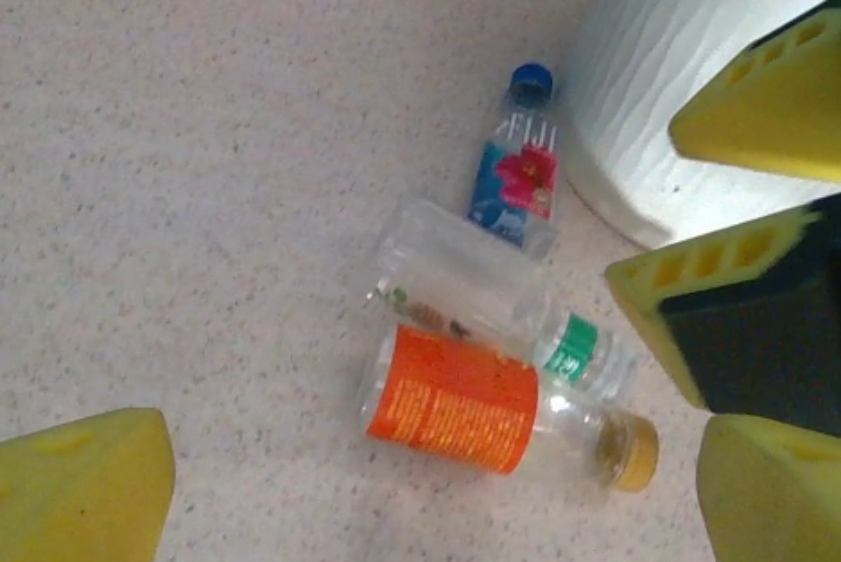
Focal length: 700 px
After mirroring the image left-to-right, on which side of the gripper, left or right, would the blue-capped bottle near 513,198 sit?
left

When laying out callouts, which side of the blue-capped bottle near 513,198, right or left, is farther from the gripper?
right

